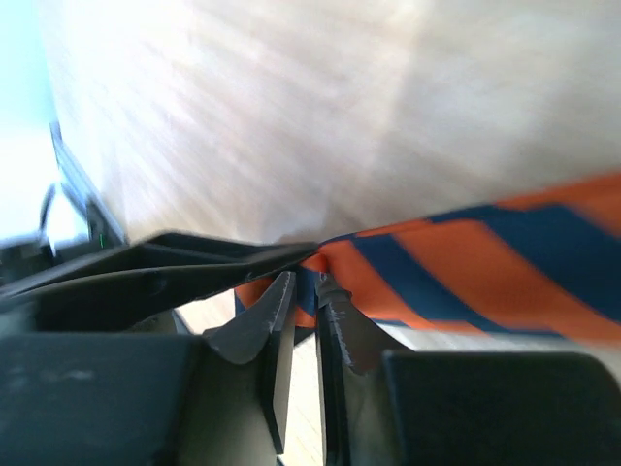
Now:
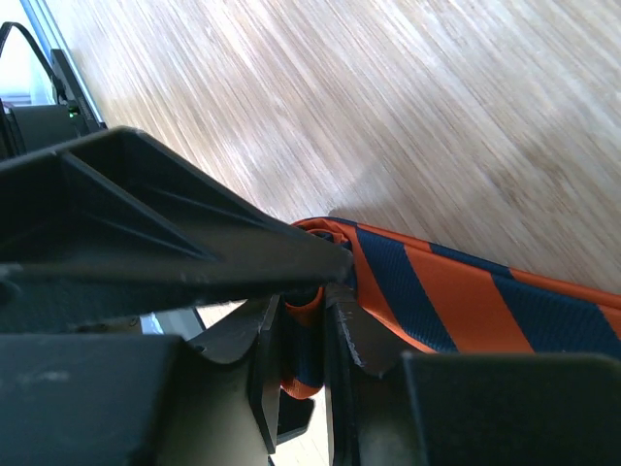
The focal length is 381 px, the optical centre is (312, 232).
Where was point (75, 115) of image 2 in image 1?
[104, 243]
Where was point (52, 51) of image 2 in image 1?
[87, 197]
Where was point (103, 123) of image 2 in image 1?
[124, 239]
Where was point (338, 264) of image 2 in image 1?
moved
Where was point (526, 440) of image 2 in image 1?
on the gripper
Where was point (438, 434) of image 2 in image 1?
on the gripper
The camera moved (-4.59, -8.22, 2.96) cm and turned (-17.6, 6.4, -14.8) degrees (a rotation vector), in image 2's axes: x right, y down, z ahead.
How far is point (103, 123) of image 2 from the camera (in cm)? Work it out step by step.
Same point in image 1: (124, 239)
Lens distortion: small
Corrected for the turn = (124, 239) rotated by (17.6, -6.4, 14.8) degrees = (74, 54)
Disparity in y = 54 - 123 = -69 px
Pixels from centre = 54 - 232 = -178 px
Depth = (focal length * move down - pixels from centre * move ahead) / disparity = (381 * (-8.22) - (-178) * 2.96) / (-69) = (-3131.82 - (-526.88)) / (-69) = -2604.94 / (-69) = 37.8 cm
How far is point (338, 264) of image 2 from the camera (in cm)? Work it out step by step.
Same point in image 1: it moved, so can't triangulate
Depth: about 10.3 cm
